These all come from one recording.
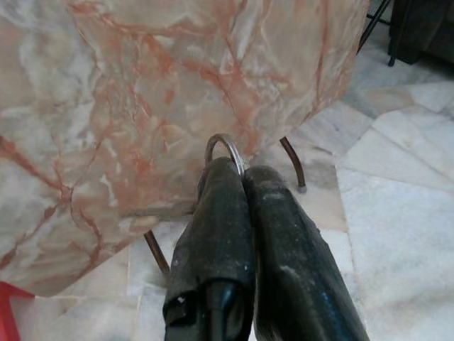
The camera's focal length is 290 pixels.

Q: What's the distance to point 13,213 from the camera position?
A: It's roughly 37.9 cm from the lens.
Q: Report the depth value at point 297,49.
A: Its depth is about 54.8 cm.
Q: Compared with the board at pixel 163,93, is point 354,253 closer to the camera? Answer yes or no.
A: No.
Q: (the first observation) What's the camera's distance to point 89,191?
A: Point 89,191 sits about 43.4 cm away.
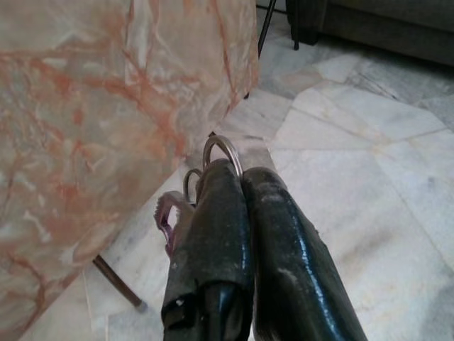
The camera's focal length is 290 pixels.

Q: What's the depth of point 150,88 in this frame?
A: 51.6 cm, roughly.
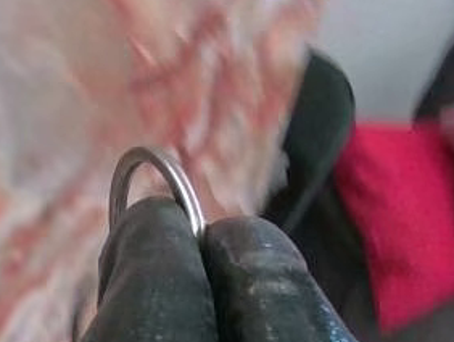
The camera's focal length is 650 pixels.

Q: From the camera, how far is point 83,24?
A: The depth is 30.0 cm.
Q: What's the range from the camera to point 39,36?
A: Point 39,36 sits about 27.8 cm away.
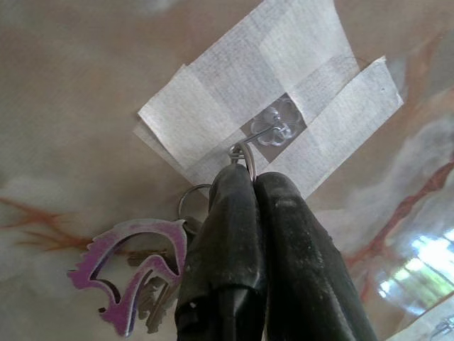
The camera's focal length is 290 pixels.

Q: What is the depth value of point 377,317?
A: Roughly 24.5 cm.
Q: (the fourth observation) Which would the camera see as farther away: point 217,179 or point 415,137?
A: Point 415,137, it's more distant.
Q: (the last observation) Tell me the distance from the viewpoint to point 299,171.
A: It's 13.4 cm away.
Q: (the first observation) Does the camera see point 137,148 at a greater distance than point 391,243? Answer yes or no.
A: No.
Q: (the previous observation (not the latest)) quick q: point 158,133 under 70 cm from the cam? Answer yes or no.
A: Yes.
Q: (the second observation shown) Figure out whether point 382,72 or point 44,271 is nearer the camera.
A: Point 44,271 is closest.
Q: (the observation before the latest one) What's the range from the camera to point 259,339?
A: I'd estimate 6.3 cm.
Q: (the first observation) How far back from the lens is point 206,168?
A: I'd say 8.7 cm.
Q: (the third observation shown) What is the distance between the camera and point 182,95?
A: Maybe 41.3 cm.
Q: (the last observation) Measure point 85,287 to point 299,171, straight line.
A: Around 11.0 cm, point to point.
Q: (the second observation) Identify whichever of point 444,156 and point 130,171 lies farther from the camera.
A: Point 444,156, by depth.
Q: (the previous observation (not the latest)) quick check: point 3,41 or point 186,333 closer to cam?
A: Going with point 186,333.
